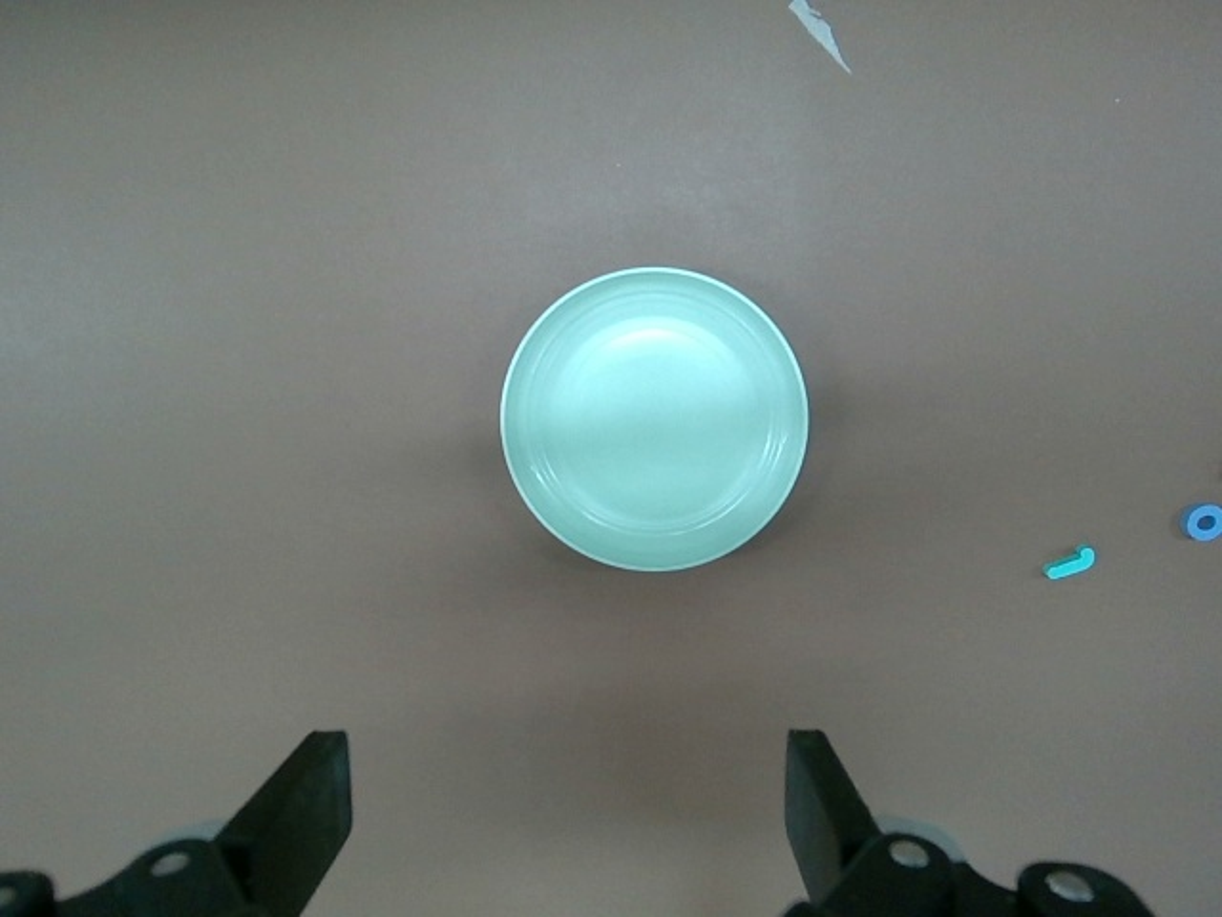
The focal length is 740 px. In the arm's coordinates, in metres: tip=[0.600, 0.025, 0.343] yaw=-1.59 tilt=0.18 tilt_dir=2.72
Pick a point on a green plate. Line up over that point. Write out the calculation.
Green plate: at (655, 396)
Where the gripper would land: (635, 432)
Error right in the image ~ 0.014 m
Error up in the image ~ 0.024 m
Image right, in the arm's axes = (cos(yaw), sin(yaw)) = (cos(-1.59), sin(-1.59)) = (-0.019, -1.000)
Image up, in the arm's axes = (-sin(yaw), cos(yaw)) = (1.000, -0.019)
Move = error right * image right + error up * image up = 0.014 * (-0.019, -1.000) + 0.024 * (1.000, -0.019) = (0.024, -0.014) m
Target = tip + move = (0.600, 0.025) + (0.024, -0.014) = (0.624, 0.011) m
Length of the move = sqrt(0.024**2 + (-0.014)**2) = 0.028 m
Already lined up (within 0.02 m)? 0.028 >= 0.02, so no
